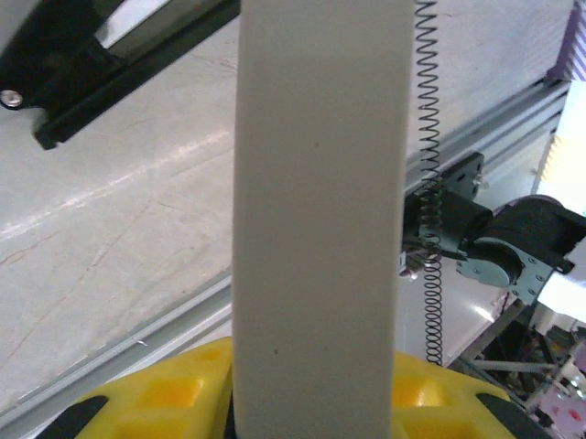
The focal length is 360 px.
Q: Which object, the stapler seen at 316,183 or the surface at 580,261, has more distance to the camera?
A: the surface at 580,261
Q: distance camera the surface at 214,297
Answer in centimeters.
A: roughly 29.2 centimeters
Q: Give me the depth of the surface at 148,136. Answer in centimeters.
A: roughly 20.3 centimeters
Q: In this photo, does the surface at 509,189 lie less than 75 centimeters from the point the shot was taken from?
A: yes
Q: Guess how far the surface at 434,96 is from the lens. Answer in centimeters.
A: roughly 34.0 centimeters
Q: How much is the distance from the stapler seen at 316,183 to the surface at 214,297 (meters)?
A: roughly 0.259 meters
